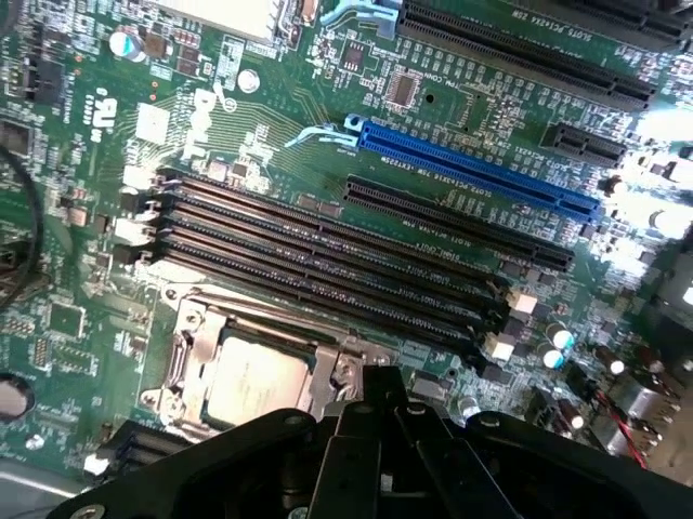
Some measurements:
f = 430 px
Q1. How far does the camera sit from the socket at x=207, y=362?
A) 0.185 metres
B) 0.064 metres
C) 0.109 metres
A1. A

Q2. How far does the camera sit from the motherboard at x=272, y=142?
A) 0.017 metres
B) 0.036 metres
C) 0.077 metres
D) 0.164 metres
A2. D

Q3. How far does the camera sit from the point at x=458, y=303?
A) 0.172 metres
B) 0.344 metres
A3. A

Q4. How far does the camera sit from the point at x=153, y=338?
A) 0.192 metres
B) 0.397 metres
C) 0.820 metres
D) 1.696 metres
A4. A

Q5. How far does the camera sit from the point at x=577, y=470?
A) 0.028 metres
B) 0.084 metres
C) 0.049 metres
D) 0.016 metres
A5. B

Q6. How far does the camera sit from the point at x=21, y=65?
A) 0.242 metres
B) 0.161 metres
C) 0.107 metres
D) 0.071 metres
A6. B

